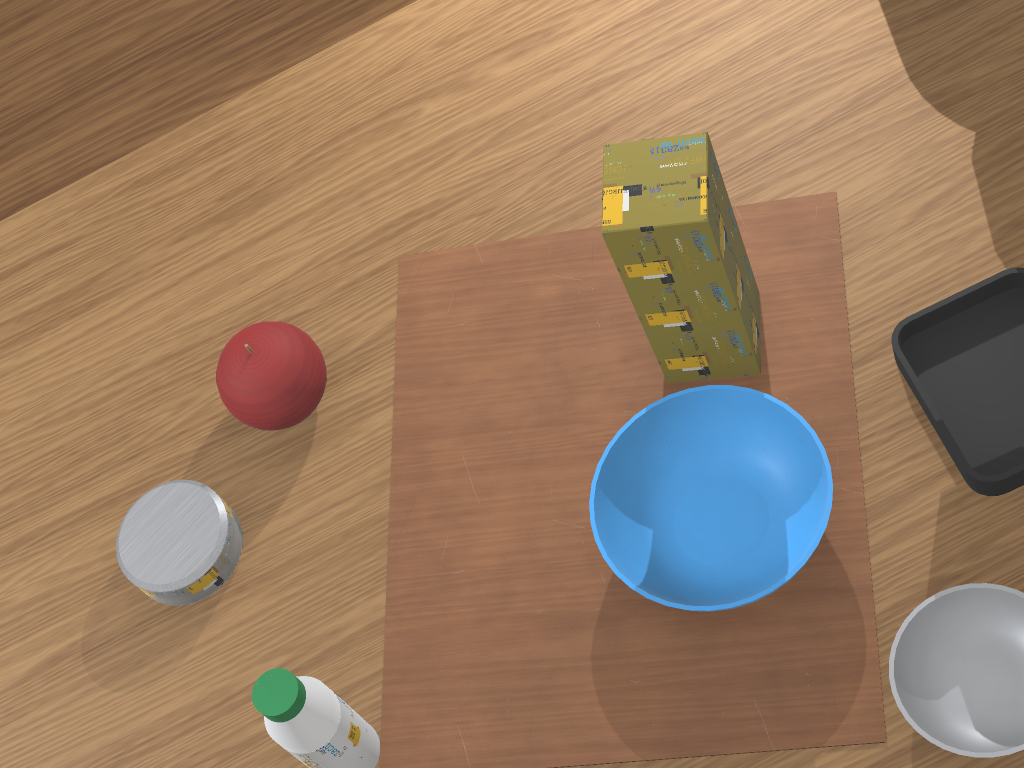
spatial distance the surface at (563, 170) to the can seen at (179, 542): 1.3 feet
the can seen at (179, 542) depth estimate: 4.3 feet
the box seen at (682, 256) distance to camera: 3.8 feet
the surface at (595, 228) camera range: 4.5 feet
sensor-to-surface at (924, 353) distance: 4.1 feet
